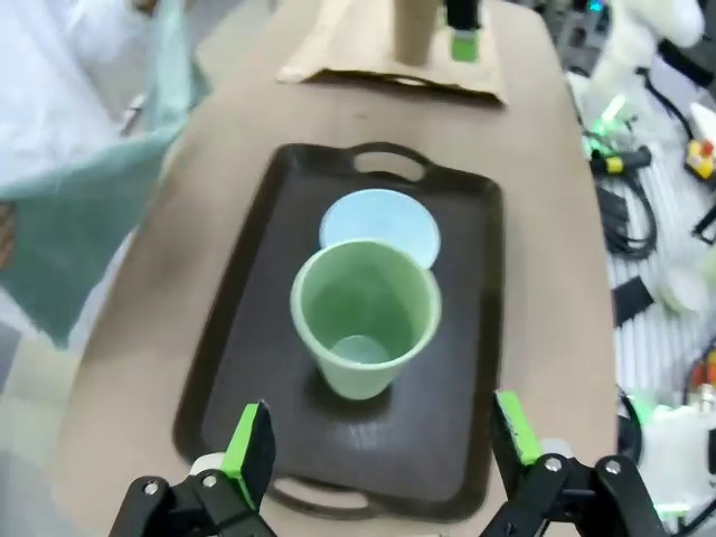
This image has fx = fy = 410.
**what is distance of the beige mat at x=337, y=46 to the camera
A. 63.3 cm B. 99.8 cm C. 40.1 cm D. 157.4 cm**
A

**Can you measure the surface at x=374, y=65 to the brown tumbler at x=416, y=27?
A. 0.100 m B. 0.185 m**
A

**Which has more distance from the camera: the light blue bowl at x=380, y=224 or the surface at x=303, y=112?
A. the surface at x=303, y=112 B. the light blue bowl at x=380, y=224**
A

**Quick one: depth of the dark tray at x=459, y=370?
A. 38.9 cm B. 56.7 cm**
A

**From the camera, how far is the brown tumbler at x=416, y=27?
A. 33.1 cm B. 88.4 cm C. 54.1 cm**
C

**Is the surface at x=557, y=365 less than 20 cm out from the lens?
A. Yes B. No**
B

